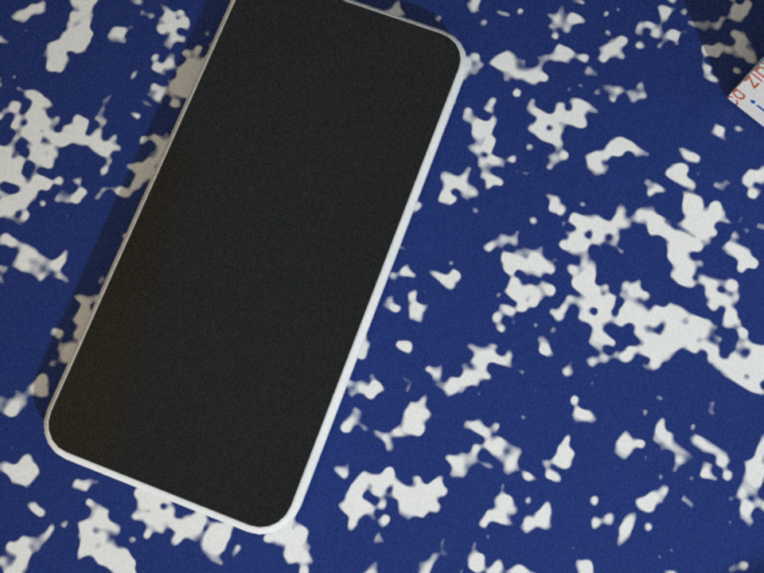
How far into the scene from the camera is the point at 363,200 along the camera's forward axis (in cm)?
21.8

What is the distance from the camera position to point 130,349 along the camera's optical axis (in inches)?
8.30

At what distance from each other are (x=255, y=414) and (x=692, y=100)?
6.36 inches

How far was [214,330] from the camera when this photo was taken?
0.693 feet

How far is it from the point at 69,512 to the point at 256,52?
14.4cm

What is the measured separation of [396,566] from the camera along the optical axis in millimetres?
207

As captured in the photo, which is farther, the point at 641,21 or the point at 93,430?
the point at 641,21

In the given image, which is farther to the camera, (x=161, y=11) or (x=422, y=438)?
(x=161, y=11)

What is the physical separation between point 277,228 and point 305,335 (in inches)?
1.28

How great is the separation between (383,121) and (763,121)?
114 mm

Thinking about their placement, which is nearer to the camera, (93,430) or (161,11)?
(93,430)

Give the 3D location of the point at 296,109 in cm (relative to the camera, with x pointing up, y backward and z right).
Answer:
(5.3, -22.3, -2.5)

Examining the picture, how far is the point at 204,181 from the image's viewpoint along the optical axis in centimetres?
22.0

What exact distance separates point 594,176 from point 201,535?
0.507 feet

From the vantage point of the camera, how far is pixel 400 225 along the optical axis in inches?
8.52

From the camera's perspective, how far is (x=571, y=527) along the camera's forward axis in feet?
0.68

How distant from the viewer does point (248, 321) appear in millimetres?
212

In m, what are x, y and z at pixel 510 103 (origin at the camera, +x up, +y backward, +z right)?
(0.057, -0.231, 0.040)

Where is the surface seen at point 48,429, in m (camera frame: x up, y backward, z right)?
(-0.039, -0.207, -0.092)

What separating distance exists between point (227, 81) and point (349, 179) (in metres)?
0.05

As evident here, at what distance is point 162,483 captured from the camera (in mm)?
204
